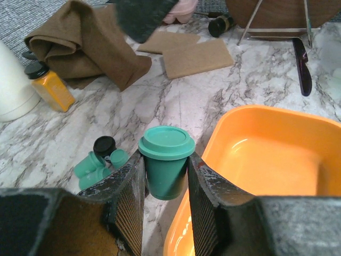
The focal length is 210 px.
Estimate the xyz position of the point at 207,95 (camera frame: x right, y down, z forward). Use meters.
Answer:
(0.074, -0.066, 0.414)

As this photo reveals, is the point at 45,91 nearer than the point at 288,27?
Yes

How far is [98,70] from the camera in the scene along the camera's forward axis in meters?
0.479

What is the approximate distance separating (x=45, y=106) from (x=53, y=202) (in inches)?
21.09

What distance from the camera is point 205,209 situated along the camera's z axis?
0.078m

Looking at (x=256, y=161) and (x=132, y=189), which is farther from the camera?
(x=256, y=161)

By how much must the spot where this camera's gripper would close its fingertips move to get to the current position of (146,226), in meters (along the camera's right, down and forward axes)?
(-0.026, 0.112, 0.126)

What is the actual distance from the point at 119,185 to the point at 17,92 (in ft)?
1.636

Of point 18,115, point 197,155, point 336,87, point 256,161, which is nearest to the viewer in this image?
point 197,155

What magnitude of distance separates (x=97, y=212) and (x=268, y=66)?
467 millimetres

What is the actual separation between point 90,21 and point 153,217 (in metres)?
0.368

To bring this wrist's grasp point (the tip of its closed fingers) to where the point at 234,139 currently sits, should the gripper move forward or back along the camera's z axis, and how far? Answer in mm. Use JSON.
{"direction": "forward", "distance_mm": 172}

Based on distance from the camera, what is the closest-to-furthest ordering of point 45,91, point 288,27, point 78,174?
1. point 78,174
2. point 45,91
3. point 288,27

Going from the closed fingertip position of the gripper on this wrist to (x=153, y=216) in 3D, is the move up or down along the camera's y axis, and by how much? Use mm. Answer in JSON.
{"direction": "down", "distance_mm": 101}

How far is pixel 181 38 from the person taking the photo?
0.559m

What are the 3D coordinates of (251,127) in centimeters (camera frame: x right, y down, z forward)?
(12.1, -0.2, 31.2)

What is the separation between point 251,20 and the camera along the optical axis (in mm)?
450

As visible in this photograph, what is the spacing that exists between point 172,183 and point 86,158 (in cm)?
23.7

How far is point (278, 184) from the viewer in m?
0.277

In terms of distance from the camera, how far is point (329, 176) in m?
0.266

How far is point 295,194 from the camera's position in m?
0.265

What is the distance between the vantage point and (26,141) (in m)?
0.427

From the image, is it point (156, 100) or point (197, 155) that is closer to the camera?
point (197, 155)

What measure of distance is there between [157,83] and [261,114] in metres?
0.249

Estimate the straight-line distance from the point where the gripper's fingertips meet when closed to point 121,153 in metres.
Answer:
0.173

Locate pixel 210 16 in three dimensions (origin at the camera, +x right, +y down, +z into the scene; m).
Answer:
(0.122, -0.337, 0.625)

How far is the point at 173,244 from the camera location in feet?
0.669
